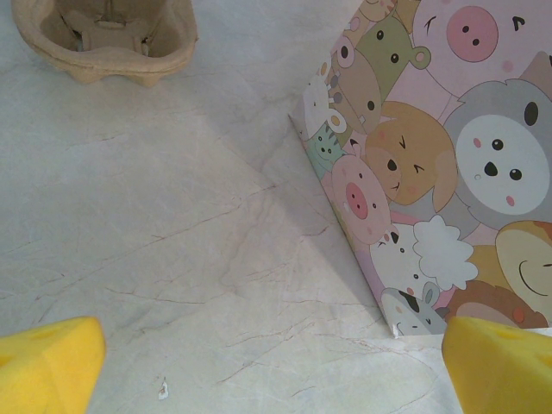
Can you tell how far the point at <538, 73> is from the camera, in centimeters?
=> 13.8
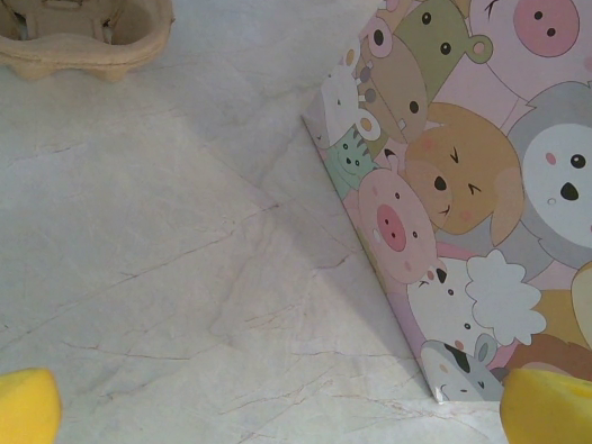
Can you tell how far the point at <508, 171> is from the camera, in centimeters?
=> 18.5
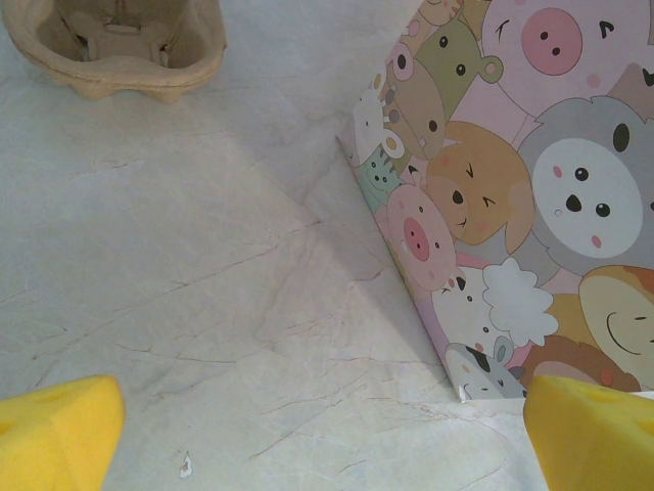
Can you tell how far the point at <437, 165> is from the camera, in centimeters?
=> 21.8
